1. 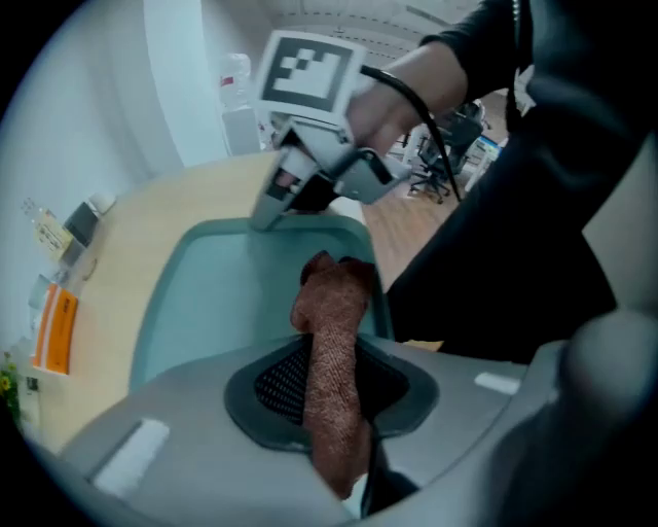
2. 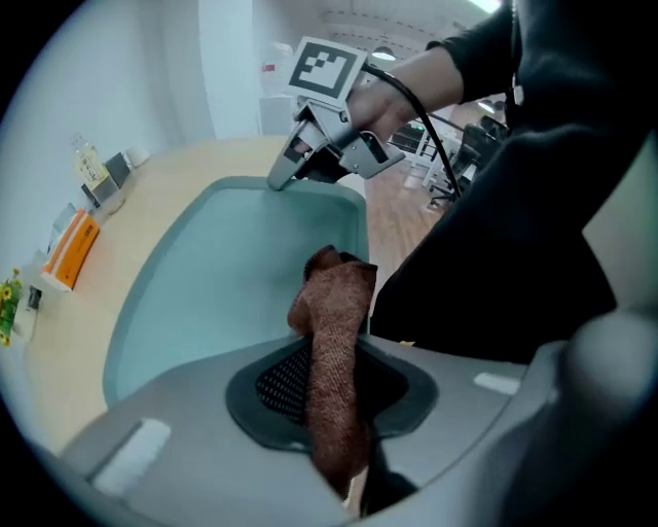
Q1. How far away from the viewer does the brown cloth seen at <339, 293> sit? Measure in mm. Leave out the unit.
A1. 100

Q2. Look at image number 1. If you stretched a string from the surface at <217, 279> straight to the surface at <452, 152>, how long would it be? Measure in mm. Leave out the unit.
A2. 2230

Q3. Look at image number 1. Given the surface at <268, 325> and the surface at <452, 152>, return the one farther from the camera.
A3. surface at <452, 152>

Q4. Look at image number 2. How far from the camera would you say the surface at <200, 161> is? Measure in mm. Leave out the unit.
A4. 281

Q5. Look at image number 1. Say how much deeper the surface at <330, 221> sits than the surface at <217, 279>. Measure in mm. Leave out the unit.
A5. 42

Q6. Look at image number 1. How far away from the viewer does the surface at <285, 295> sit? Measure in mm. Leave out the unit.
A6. 143

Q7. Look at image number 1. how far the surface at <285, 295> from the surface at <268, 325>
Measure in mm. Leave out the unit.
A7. 32

